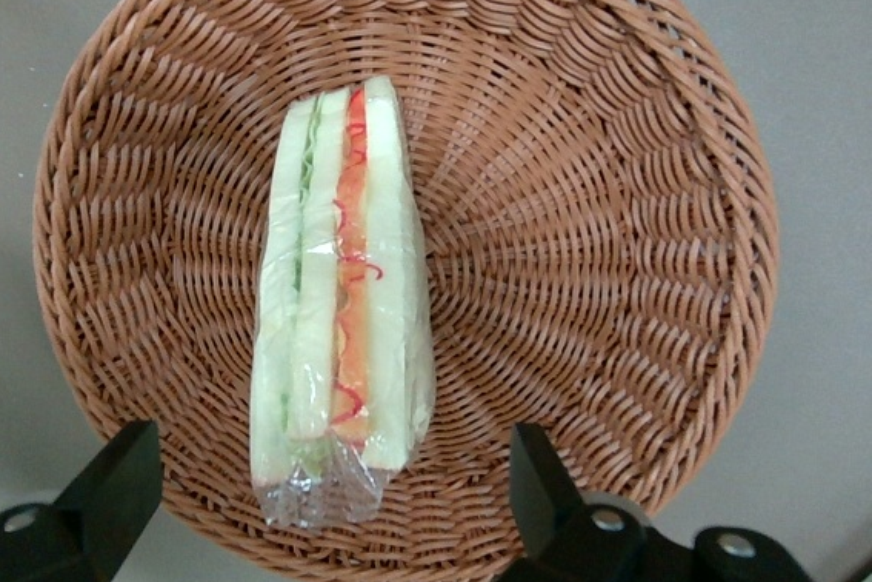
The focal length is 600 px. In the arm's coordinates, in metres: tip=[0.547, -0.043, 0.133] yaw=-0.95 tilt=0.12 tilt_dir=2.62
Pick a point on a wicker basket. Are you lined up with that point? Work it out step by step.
Wicker basket: at (592, 177)
Spot straight below the gripper: (345, 415)
Error right in the picture ≈ 0.092 m
Error up in the picture ≈ 0.056 m
Picture right, in the arm's axes = (cos(yaw), sin(yaw)) = (cos(-0.95), sin(-0.95)) = (0.582, -0.813)
Picture up, in the arm's axes = (-sin(yaw), cos(yaw)) = (0.813, 0.582)
Move = error right × picture right + error up × picture up = 0.092 × (0.582, -0.813) + 0.056 × (0.813, 0.582) = (0.099, -0.042) m
New position = tip + move = (0.547, -0.043) + (0.099, -0.042) = (0.646, -0.085) m
Length of the move = √(0.099² + (-0.042)²) = 0.108 m
Lined up (within 0.02 m)? 0.108 ≥ 0.02, so no
